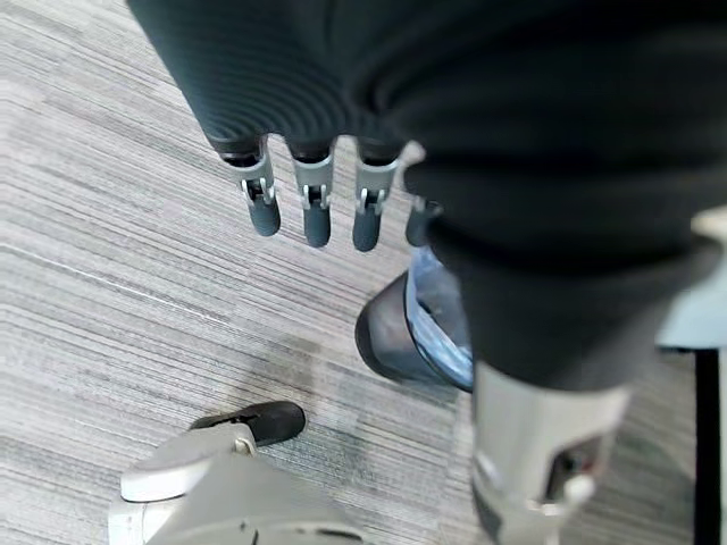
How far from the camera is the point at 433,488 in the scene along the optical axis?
598mm

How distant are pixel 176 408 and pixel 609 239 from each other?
0.596 m

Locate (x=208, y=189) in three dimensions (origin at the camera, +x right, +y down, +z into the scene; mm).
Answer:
(-269, -172, 589)

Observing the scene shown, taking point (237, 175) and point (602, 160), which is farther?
point (237, 175)

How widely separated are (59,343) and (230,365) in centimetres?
22.7

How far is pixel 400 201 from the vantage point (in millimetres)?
690

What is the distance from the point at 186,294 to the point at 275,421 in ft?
0.782

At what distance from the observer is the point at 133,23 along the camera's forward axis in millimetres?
603

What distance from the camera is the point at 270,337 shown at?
572mm

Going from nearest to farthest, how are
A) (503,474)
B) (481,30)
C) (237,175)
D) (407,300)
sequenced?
(481,30)
(503,474)
(237,175)
(407,300)

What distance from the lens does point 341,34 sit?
0.162ft

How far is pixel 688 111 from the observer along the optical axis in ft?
0.124

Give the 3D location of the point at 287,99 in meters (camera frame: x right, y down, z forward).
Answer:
(-0.016, -0.038, 0.070)

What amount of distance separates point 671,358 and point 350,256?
78.3cm

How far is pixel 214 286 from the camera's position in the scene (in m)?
0.564

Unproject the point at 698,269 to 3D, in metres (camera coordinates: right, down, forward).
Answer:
(0.042, -0.003, 0.046)

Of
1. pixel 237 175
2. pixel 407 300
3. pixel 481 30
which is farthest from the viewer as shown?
pixel 407 300

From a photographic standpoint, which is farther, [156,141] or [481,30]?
[156,141]

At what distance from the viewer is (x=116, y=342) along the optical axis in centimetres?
51.5

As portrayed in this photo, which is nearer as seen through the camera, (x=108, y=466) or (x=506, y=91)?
(x=506, y=91)

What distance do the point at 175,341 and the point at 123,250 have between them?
0.159 meters

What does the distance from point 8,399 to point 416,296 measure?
556 millimetres

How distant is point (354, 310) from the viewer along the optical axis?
0.619 metres
